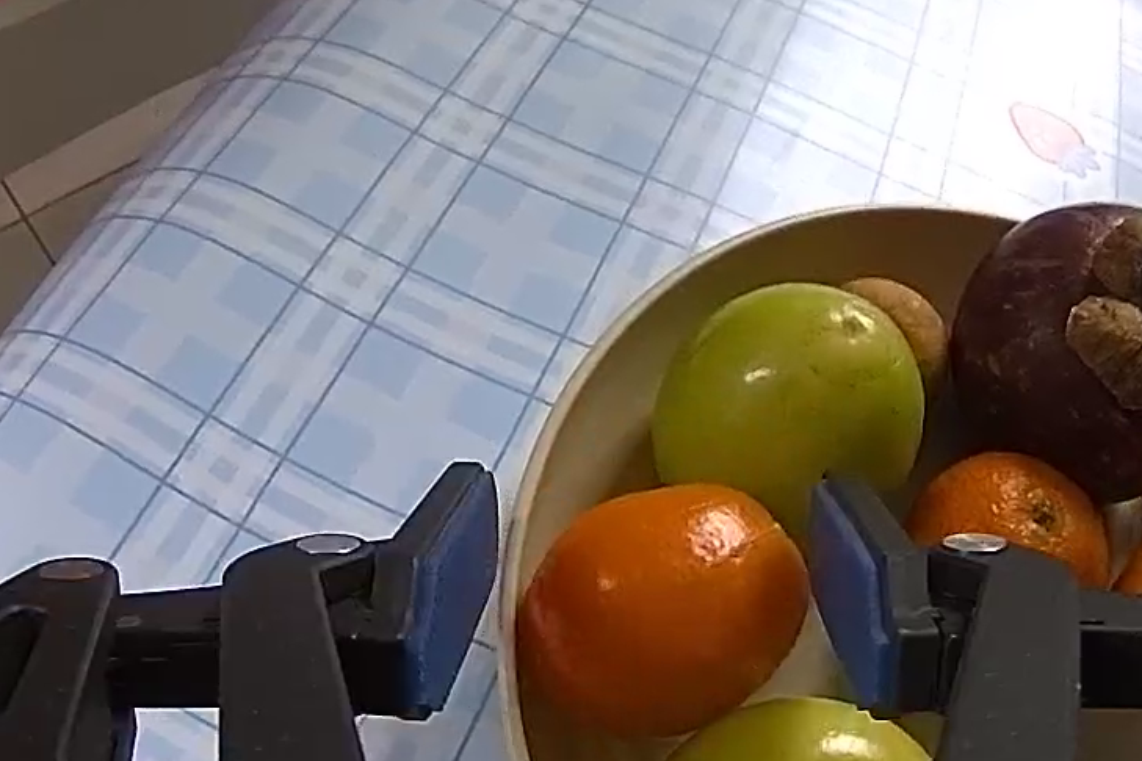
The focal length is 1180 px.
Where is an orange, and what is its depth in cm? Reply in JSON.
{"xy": [666, 606], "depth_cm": 15.1}
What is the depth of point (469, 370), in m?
0.223
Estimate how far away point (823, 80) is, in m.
0.307
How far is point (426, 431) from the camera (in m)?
0.212
